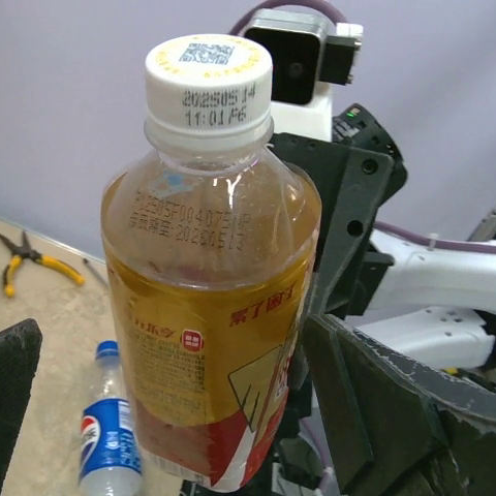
Horizontally, the gripper falls on this side of the bottle located at (213, 211) in the photo: left
As the camera sees it, getting the cap located at (207, 69) to the bottle located at (213, 211) takes a move of 2 mm right, 30 mm down and 12 mm forward.
